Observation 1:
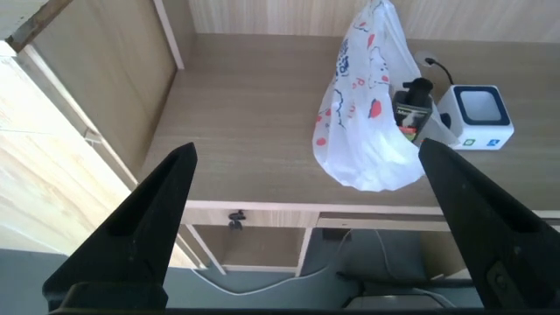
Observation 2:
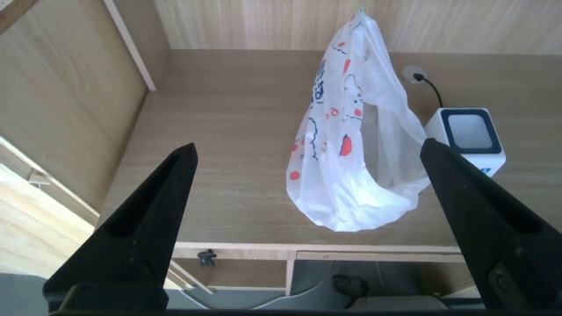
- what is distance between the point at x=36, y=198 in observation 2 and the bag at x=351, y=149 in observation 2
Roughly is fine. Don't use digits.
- Eighteen inches.
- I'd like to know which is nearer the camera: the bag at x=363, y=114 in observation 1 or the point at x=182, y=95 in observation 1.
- The bag at x=363, y=114 in observation 1.
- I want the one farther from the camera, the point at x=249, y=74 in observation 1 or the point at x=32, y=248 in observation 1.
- The point at x=32, y=248 in observation 1.
